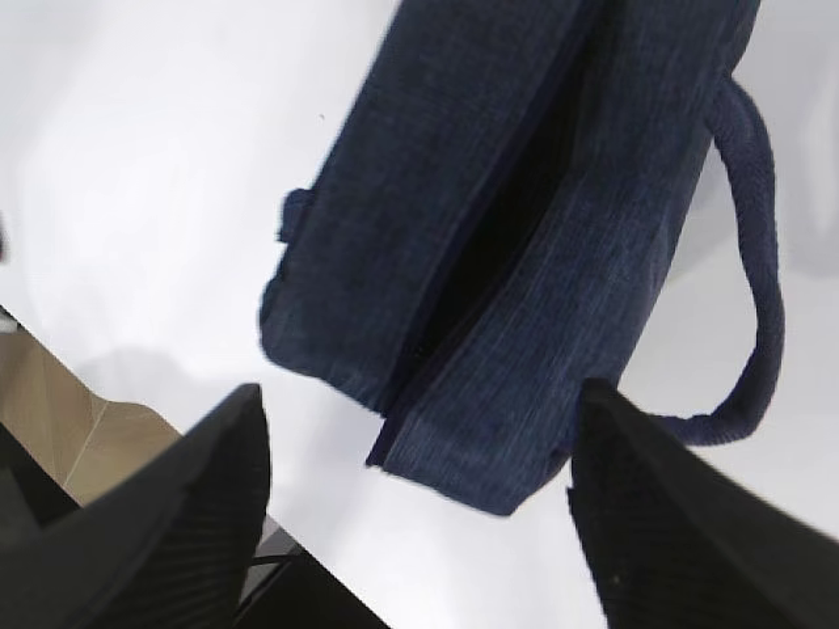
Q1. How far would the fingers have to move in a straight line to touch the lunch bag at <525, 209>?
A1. 99mm

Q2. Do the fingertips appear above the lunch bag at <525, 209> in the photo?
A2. no

